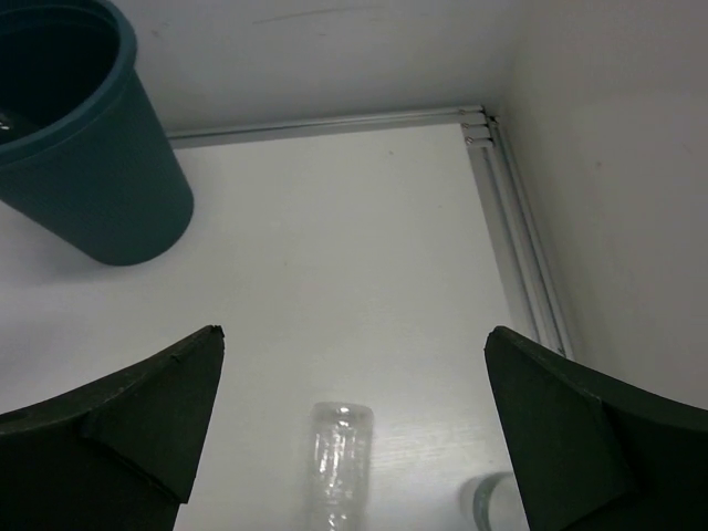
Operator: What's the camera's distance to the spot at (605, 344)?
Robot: Approximately 18.6 inches.
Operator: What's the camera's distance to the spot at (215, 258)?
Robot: Approximately 22.5 inches.
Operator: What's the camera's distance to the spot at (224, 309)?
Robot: Approximately 21.2 inches.
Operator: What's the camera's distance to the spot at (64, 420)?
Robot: Approximately 2.8 inches.
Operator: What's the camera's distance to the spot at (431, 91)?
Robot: Approximately 26.7 inches.
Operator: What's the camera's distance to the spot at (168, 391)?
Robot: Approximately 4.2 inches.
